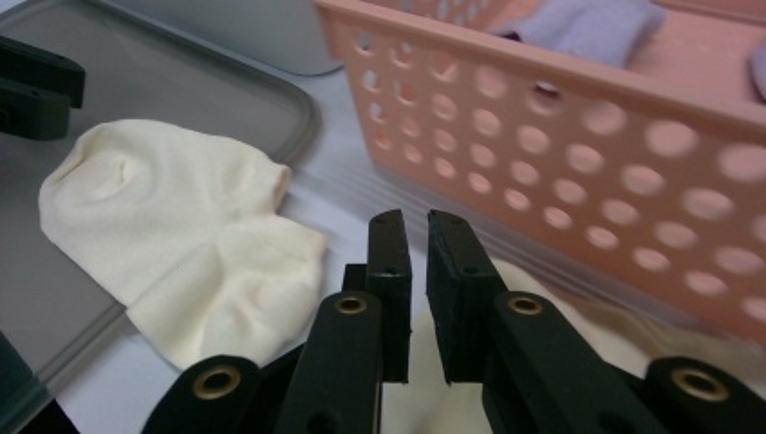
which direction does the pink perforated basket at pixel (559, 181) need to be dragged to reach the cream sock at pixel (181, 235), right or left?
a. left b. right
a
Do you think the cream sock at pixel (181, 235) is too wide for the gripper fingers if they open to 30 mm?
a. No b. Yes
b
